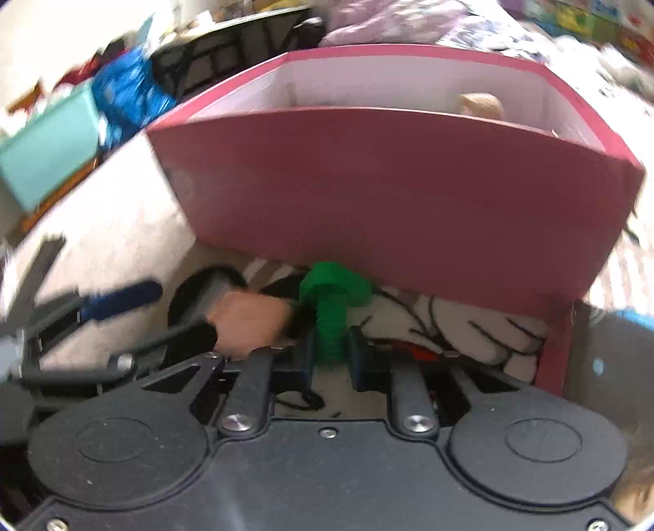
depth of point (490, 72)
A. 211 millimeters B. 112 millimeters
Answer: A. 211 millimeters
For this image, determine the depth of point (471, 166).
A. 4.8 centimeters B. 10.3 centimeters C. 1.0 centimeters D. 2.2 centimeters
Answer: B. 10.3 centimeters
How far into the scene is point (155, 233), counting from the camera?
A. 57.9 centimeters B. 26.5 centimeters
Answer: B. 26.5 centimeters
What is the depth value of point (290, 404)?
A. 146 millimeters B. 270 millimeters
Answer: A. 146 millimeters
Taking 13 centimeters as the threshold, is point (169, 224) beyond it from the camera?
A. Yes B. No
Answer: A. Yes
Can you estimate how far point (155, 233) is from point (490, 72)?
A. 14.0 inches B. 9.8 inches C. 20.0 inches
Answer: A. 14.0 inches
